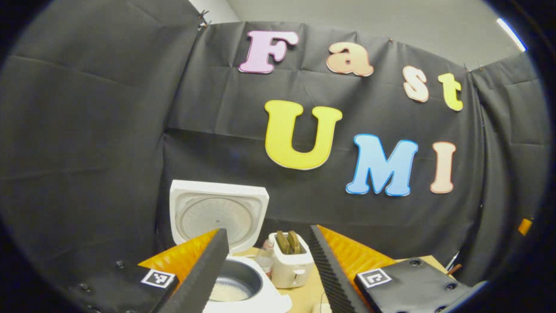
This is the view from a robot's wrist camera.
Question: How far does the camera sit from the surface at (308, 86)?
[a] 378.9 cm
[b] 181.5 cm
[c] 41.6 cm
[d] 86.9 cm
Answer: [d] 86.9 cm

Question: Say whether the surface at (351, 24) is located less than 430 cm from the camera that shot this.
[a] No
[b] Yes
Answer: [b] Yes

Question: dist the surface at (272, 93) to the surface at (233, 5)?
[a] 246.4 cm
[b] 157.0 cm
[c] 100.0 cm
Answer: [a] 246.4 cm

